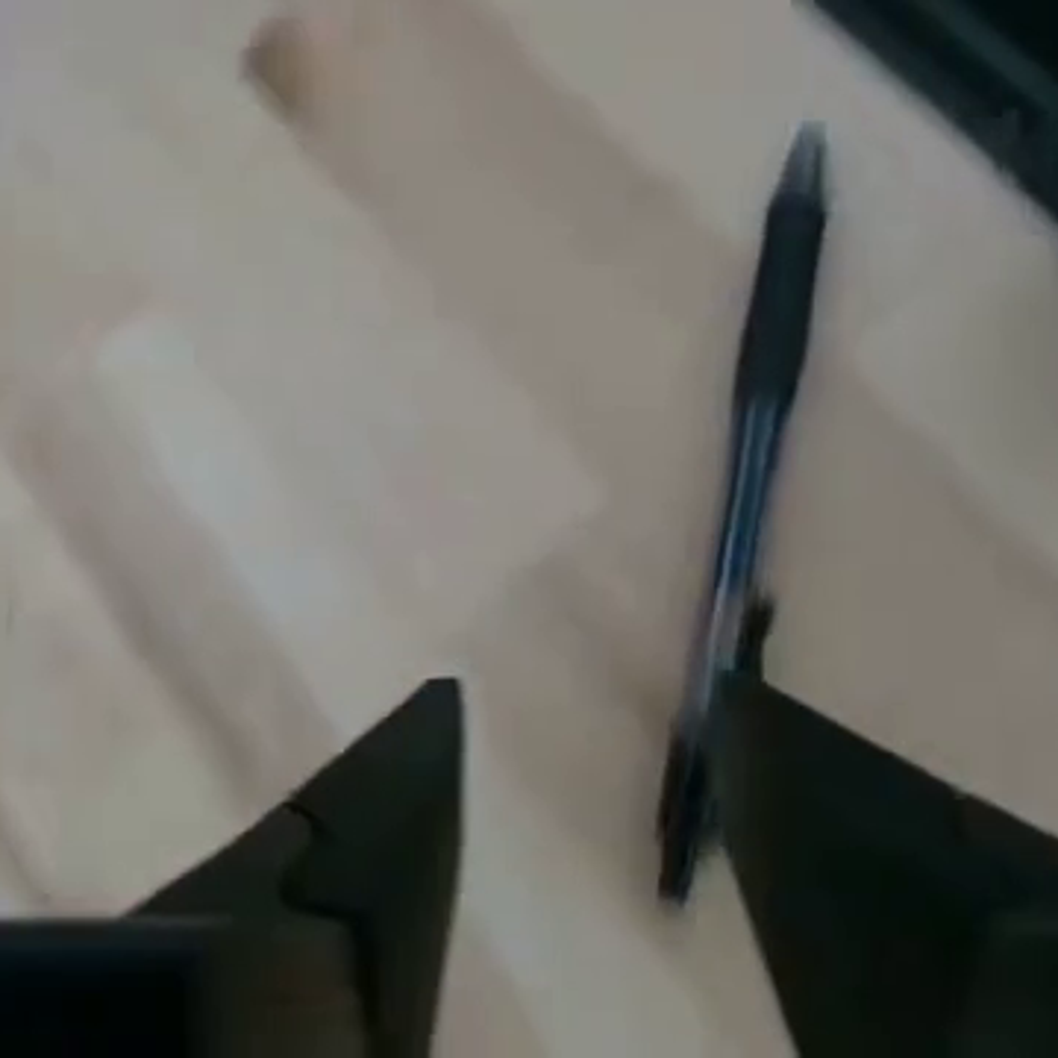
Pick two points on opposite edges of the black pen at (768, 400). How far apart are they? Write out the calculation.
Physical span ≈ 15.0 cm
Edge pixels: (681, 901), (816, 129)
Span in the image = √((816 − 681)² + (901 − 129)²) = 784 px
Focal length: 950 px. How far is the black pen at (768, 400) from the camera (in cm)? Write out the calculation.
Depth = focal length × physical span / span in the image = 950 × 15.0 / 784 = 18.2 cm
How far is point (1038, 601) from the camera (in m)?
0.167
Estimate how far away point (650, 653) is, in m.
0.179
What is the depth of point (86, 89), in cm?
22.9
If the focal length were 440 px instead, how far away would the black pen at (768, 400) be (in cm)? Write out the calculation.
Depth = focal length × physical span / span in the image = 440 × 15.0 / 784 = 8.4 cm
